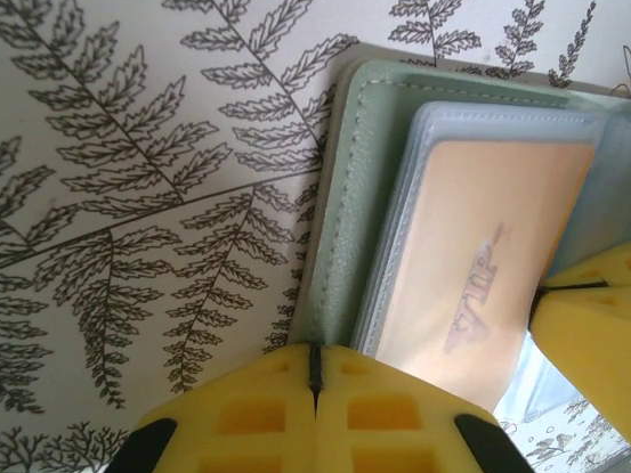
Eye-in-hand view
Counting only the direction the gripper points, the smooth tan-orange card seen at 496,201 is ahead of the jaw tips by 0.013 meters.
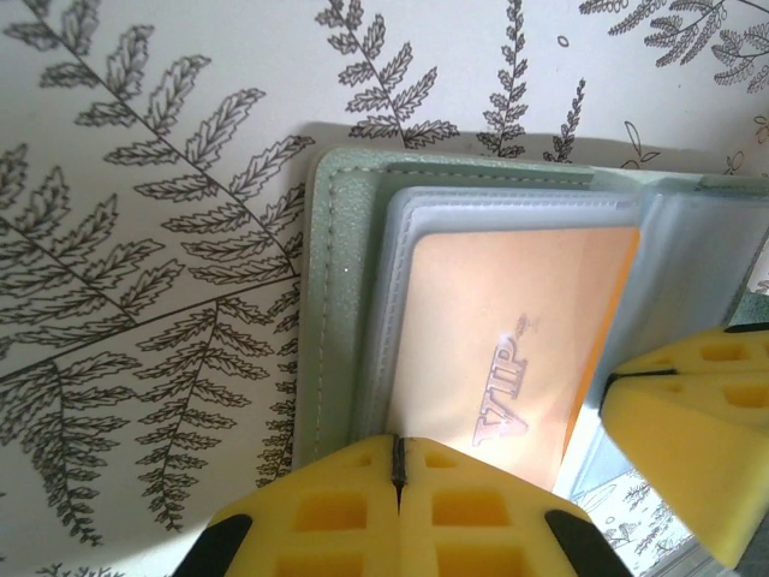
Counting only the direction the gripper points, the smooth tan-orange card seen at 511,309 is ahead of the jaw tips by 0.014 meters.
